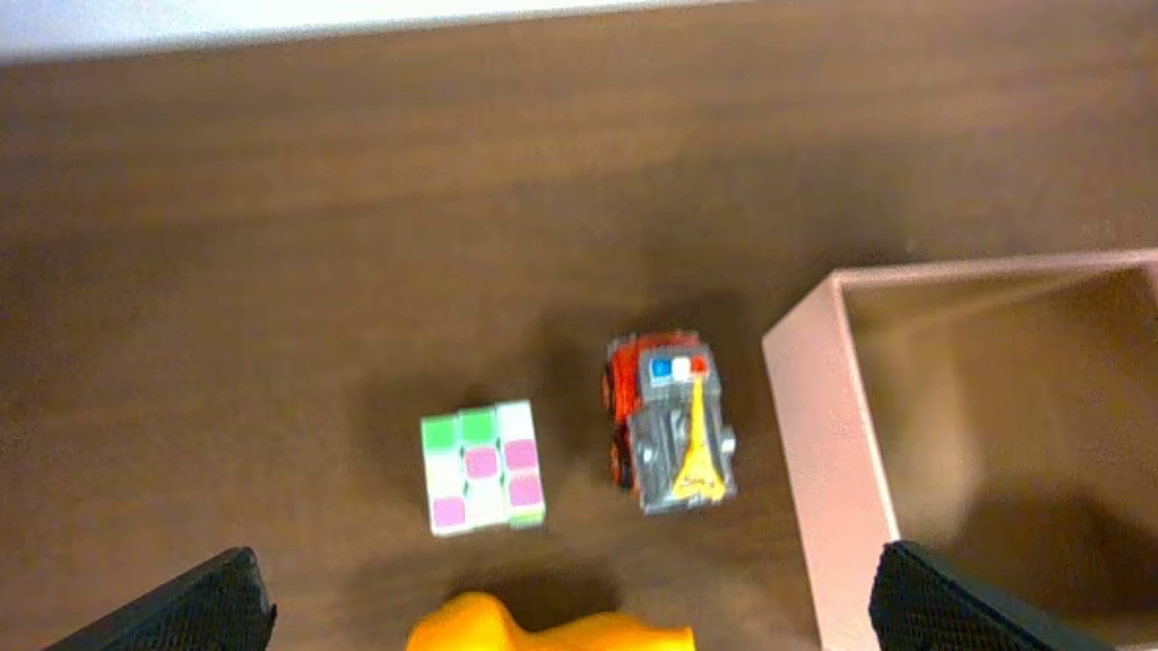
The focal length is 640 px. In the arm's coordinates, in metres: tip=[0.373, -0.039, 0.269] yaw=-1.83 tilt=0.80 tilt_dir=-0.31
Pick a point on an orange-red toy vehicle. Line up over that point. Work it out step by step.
Orange-red toy vehicle: pixel (674, 444)
Going straight down, the gripper lands at: (547, 580)
Offset right in the image ≈ 0.060 m
Offset up in the image ≈ 0.065 m
Image right, in the arm's axes = (cos(yaw), sin(yaw)) = (cos(-1.83), sin(-1.83)) = (-0.256, -0.967)
Image up, in the arm's axes = (-sin(yaw), cos(yaw)) = (0.967, -0.256)
Move = offset right * image right + offset up * image up = 0.060 * (-0.256, -0.967) + 0.065 * (0.967, -0.256) = (0.047, -0.075) m
Goal = tip + move = (0.373, -0.039) + (0.047, -0.075) = (0.420, -0.114) m
Distance to move = sqrt(0.047^2 + (-0.075)^2) = 0.089 m
Lined up to begin with (within 0.02 m)? 0.089 >= 0.02, so no
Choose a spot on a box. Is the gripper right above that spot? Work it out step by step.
Box: pixel (988, 383)
Going straight down, the gripper lands at: (547, 580)
Offset right in the image ≈ 0.282 m
Offset up in the image ≈ 0.122 m
Image right, in the arm's axes = (cos(yaw), sin(yaw)) = (cos(-1.83), sin(-1.83)) = (-0.256, -0.967)
Image up, in the arm's axes = (-sin(yaw), cos(yaw)) = (0.967, -0.256)
Move = offset right * image right + offset up * image up = 0.282 * (-0.256, -0.967) + 0.122 * (0.967, -0.256) = (0.046, -0.304) m
Goal = tip + move = (0.373, -0.039) + (0.046, -0.304) = (0.419, -0.343) m
Distance to move = sqrt(0.046^2 + (-0.304)^2) = 0.307 m
Lined up (within 0.02 m)? 0.307 >= 0.02, so no
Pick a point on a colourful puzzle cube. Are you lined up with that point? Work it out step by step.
Colourful puzzle cube: pixel (485, 491)
Going straight down, the gripper lands at: (547, 580)
Offset right in the image ≈ -0.033 m
Offset up in the image ≈ 0.042 m
Image right, in the arm's axes = (cos(yaw), sin(yaw)) = (cos(-1.83), sin(-1.83)) = (-0.256, -0.967)
Image up, in the arm's axes = (-sin(yaw), cos(yaw)) = (0.967, -0.256)
Move = offset right * image right + offset up * image up = -0.033 * (-0.256, -0.967) + 0.042 * (0.967, -0.256) = (0.049, 0.021) m
Goal = tip + move = (0.373, -0.039) + (0.049, 0.021) = (0.422, -0.018) m
Distance to move = sqrt(0.049^2 + 0.021^2) = 0.053 m
Lined up (within 0.02 m)? 0.053 >= 0.02, so no
